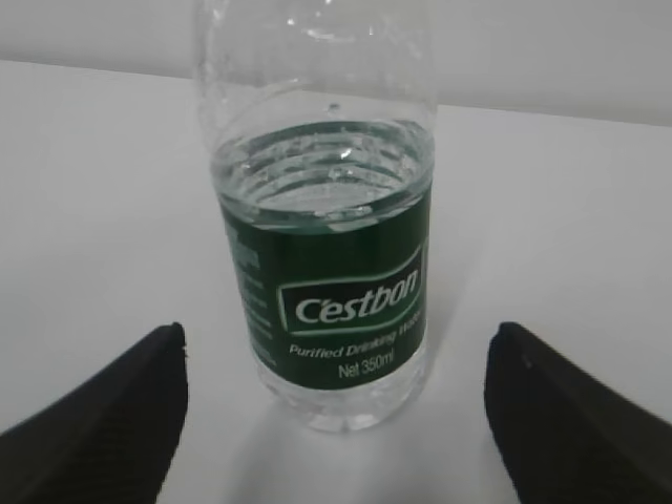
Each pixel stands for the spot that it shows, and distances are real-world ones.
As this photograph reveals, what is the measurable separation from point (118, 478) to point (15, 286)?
18.9 cm

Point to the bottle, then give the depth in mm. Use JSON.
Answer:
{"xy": [324, 264], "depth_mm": 121}

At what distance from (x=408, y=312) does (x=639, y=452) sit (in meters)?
0.07

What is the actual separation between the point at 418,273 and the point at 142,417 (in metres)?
0.07

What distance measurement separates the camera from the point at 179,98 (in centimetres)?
42.4

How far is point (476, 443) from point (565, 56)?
0.28m

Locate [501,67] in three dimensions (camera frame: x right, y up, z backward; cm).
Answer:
(11.2, 11.4, -35.6)

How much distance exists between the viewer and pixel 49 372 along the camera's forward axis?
193 millimetres

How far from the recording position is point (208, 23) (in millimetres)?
428

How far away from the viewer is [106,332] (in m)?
0.21

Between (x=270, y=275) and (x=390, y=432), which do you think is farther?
(x=390, y=432)

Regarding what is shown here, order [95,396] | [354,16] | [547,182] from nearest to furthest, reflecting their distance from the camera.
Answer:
[95,396] → [547,182] → [354,16]

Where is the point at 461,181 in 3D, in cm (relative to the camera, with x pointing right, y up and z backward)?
(6.7, 2.8, -28.2)

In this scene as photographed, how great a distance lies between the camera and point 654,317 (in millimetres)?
189

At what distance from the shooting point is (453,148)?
31.3 cm

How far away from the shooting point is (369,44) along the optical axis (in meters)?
0.38

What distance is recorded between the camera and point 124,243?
10.19 inches

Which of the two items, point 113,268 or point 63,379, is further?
point 113,268
